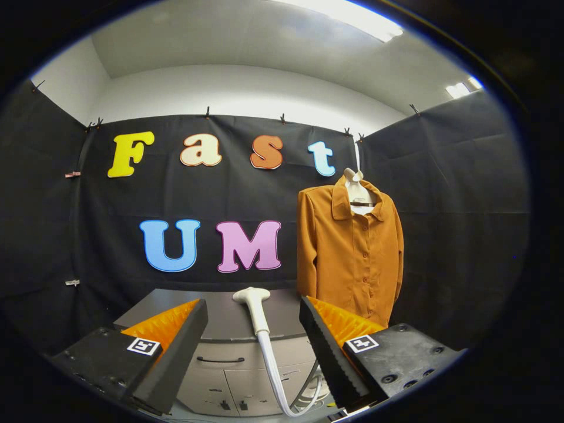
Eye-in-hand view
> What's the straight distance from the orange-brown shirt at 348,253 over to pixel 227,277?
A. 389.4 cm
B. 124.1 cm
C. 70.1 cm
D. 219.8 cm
C.
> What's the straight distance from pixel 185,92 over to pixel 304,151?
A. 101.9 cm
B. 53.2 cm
A.
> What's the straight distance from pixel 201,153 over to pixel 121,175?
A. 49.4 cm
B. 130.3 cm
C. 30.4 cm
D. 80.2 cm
A.
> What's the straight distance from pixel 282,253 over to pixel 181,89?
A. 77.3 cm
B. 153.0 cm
B.
